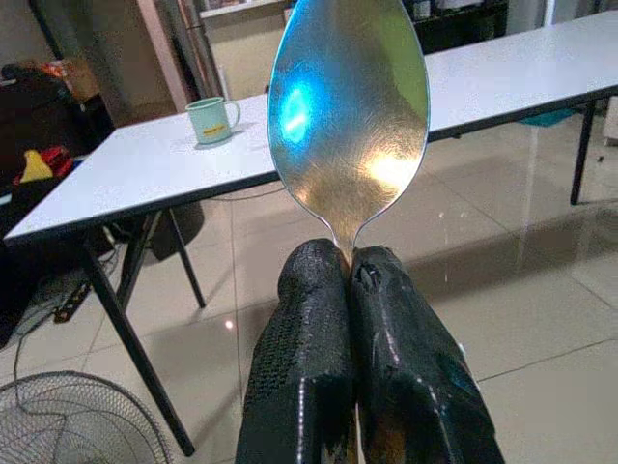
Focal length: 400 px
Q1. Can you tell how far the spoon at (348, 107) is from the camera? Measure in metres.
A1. 0.108 m.

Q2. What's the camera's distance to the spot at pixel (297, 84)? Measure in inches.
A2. 4.3 in.

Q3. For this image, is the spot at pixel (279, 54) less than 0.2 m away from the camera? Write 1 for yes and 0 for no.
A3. 1

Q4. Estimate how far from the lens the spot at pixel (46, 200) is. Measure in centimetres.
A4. 68.9 cm.

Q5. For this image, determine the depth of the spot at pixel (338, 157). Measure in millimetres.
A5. 108 mm.

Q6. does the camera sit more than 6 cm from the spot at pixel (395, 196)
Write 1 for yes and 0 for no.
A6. 1

